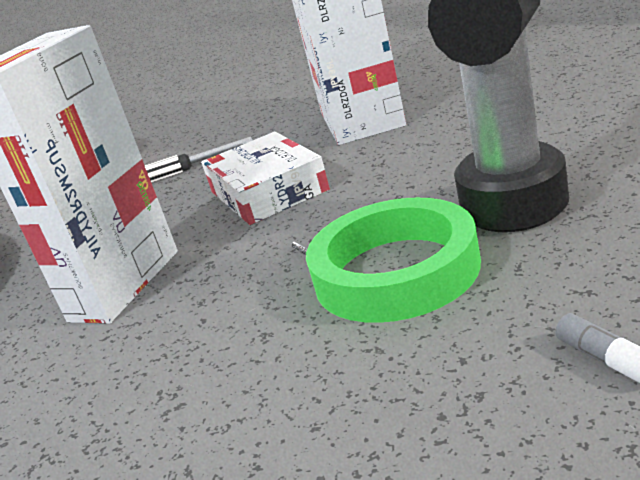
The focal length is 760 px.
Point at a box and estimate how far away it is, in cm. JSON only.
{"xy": [78, 176], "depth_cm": 47.0}
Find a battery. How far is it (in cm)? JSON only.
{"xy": [600, 345], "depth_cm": 34.3}
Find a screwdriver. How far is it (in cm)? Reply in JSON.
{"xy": [186, 162], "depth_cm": 69.8}
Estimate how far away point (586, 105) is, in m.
0.613
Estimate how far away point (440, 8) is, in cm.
41.7
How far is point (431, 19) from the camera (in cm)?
42.2
